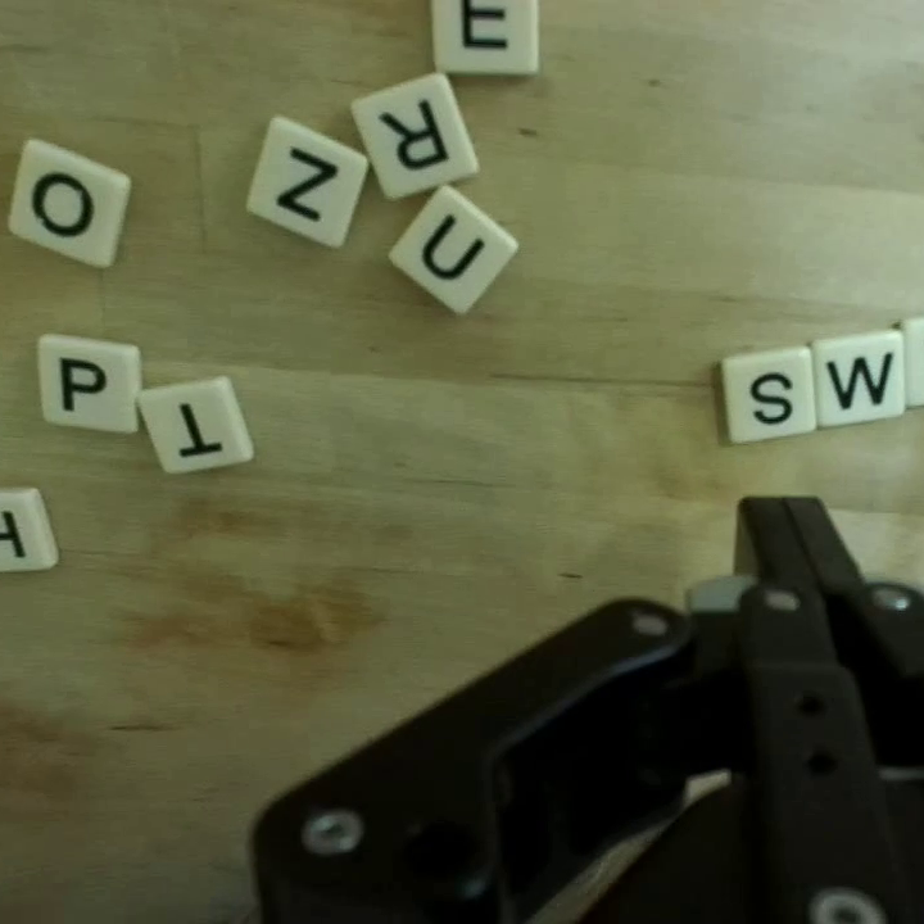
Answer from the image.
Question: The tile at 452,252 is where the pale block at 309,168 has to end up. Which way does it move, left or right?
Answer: right

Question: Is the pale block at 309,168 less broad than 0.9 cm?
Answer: no

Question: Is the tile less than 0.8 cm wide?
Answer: no

